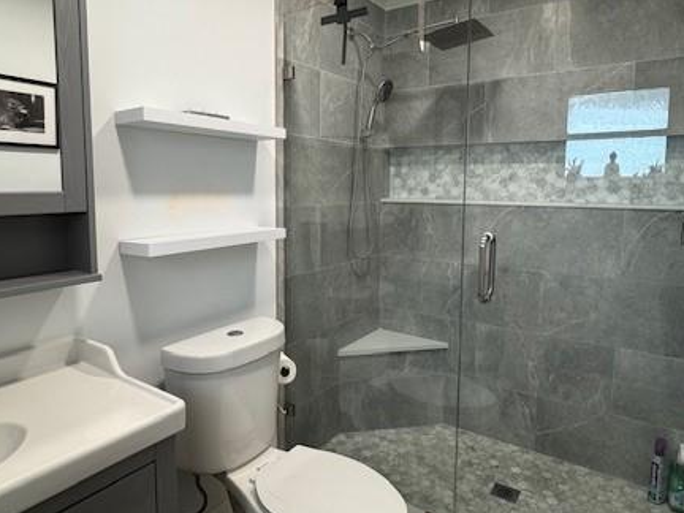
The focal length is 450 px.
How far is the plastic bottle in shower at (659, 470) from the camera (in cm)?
193.0
